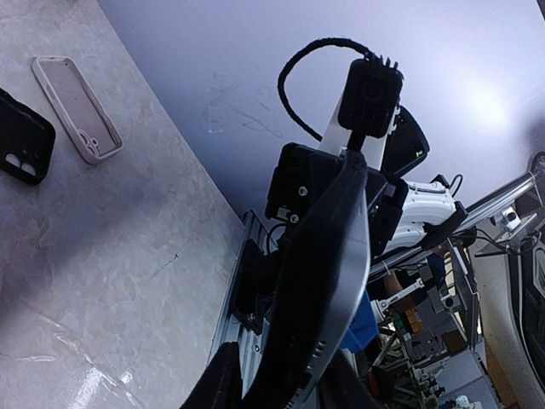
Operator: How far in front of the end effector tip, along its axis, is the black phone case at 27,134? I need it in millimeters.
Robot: ~152 mm.
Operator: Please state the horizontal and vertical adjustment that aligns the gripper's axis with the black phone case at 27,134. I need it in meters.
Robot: Left 0.225 m, up 0.055 m.
